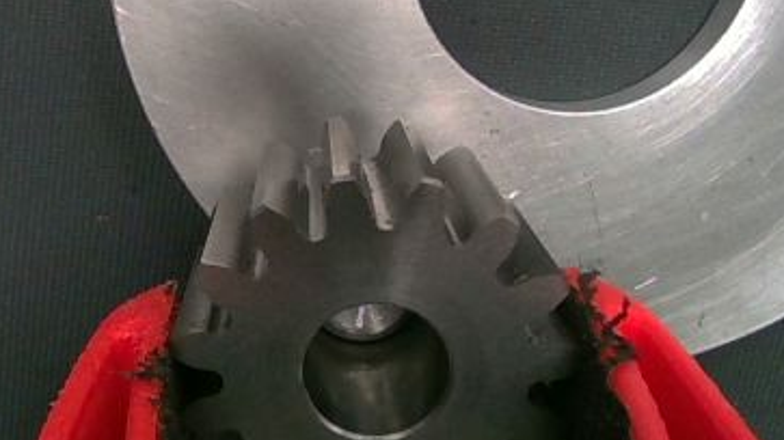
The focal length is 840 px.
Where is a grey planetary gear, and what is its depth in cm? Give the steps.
Position in the image: (372, 300)
Edge pixels: (193, 272), (530, 394)
Size in pixels = sqrt((530 - 193)^2 + (394 - 272)^2) = 358 px
Actual size ≈ 3.6 cm
Depth = focal length * actual size / size in pixels = 840 * 3.6 / 358 = 8.4 cm
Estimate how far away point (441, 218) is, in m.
0.079
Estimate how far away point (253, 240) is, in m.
0.082
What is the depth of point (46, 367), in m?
0.140
